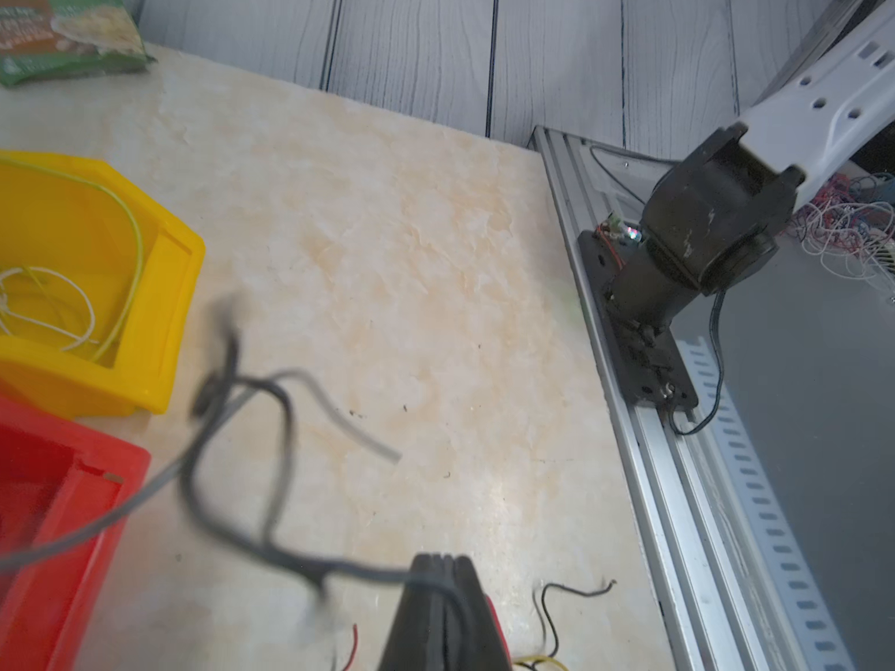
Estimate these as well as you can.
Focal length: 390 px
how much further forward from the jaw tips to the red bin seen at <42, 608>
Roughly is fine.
1 inch

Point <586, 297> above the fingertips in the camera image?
Yes

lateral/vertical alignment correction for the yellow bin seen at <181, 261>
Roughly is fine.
Left 6 inches / up 1 inch

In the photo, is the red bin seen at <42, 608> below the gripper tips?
Yes

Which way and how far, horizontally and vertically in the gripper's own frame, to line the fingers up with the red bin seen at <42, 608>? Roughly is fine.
Left 6 inches / down 2 inches

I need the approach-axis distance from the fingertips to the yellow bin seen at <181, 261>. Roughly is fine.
7 inches

